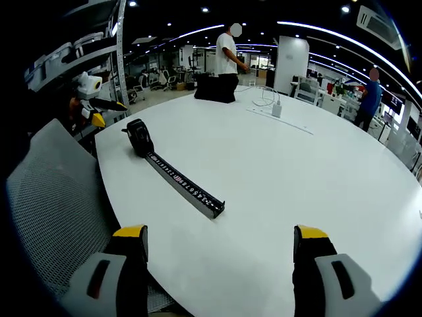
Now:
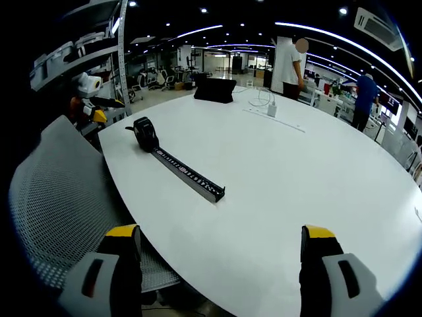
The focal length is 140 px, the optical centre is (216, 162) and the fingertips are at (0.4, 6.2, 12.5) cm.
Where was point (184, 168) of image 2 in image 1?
[180, 177]
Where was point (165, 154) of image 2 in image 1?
[160, 160]
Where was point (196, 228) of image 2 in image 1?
[193, 241]
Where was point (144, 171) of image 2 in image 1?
[137, 178]
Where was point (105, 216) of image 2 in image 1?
[97, 228]
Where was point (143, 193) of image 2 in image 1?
[134, 204]
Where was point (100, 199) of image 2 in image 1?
[92, 209]
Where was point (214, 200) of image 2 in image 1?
[212, 216]
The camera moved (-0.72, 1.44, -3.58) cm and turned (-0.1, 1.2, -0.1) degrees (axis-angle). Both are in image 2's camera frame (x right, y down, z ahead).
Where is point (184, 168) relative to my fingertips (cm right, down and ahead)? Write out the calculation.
Same point in image 1: (180, 177)
Lens distortion: small
Corrected for the turn = (180, 177) rotated by (0.1, -1.2, 0.1) degrees = (177, 177)
Shift in y = 177 − 168 = 9 px, too small to triangulate
Depth ≈ 29.0 cm
Right of the camera ≈ -6.6 cm
Down from the camera ≈ 1.4 cm
Offset = (right, down, depth) − fingertips = (-6.6, 1.4, 29.0) − (0.4, 6.2, 12.5) = (-7.0, -4.8, 16.5) cm
Between the fingers? no
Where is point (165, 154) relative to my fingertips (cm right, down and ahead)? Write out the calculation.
Same point in image 1: (160, 160)
Lens distortion: small
Corrected for the turn = (160, 160) rotated by (0.1, -1.2, 0.1) degrees = (157, 160)
Shift in x = 157 − 165 = -8 px, too small to triangulate
Depth ≈ 33.2 cm
Right of the camera ≈ -12.5 cm
Down from the camera ≈ -2.0 cm
Offset = (right, down, depth) − fingertips = (-12.5, -2.0, 33.2) − (0.4, 6.2, 12.5) = (-12.9, -8.2, 20.7) cm
Between the fingers? no
